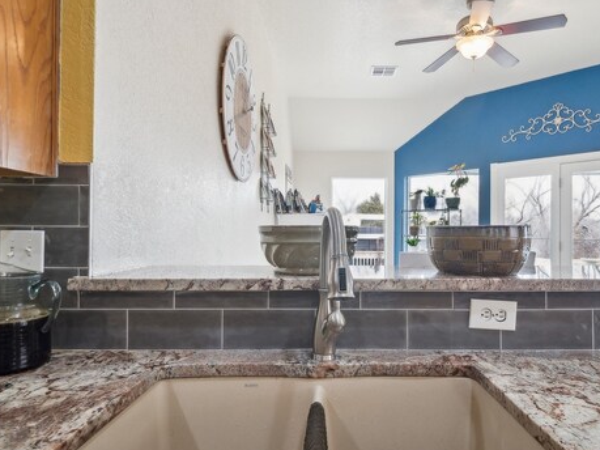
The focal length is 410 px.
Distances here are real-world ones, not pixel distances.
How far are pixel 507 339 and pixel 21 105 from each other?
1.14 metres

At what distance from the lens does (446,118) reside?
5.73 metres

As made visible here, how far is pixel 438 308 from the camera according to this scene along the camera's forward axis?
0.96 m

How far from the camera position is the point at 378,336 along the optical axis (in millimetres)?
965

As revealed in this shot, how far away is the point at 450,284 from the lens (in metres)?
0.93

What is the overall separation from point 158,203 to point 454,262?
910mm

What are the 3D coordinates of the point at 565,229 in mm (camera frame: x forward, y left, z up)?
(4445, -3030, -53)

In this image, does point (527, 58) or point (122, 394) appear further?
point (527, 58)

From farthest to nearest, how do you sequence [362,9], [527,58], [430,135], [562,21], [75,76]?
1. [430,135]
2. [527,58]
3. [362,9]
4. [562,21]
5. [75,76]

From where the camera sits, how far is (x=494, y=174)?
5.12 metres

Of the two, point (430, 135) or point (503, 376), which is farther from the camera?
point (430, 135)

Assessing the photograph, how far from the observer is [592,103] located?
14.0 ft

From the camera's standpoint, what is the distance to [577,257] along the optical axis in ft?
14.3

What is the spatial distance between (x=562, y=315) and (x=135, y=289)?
1000 millimetres

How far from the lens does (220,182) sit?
2092 millimetres

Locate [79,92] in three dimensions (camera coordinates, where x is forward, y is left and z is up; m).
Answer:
(0.98, 0.48, 0.29)

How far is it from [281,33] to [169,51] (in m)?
2.45

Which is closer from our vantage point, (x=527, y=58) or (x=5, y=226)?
(x=5, y=226)

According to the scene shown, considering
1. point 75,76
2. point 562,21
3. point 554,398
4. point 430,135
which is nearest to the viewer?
point 554,398

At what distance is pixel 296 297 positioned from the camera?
98 centimetres

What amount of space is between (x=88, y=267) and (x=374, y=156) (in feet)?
19.8

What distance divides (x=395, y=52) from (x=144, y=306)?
377 cm

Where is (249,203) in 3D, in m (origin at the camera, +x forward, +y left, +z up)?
(2.81, 0.33, 0.14)
